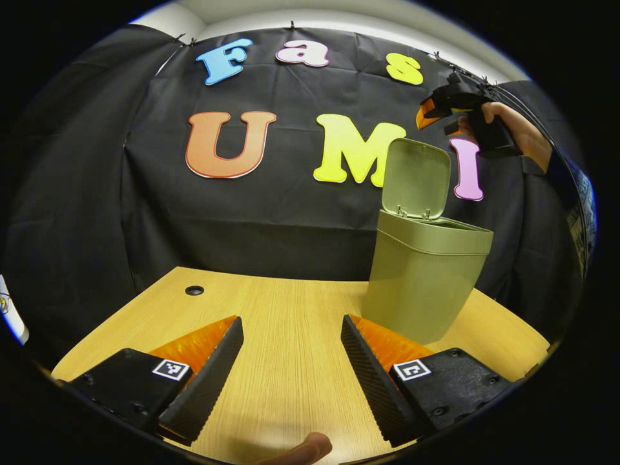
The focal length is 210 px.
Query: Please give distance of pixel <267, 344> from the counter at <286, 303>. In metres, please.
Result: around 0.158 m
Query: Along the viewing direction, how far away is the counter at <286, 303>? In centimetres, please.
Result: around 47.7 cm
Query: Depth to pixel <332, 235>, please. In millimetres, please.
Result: around 665 mm
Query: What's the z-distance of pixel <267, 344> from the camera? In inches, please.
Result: around 12.8 in
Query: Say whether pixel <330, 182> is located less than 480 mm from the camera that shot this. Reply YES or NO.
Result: NO
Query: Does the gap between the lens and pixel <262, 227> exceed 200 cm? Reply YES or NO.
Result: NO
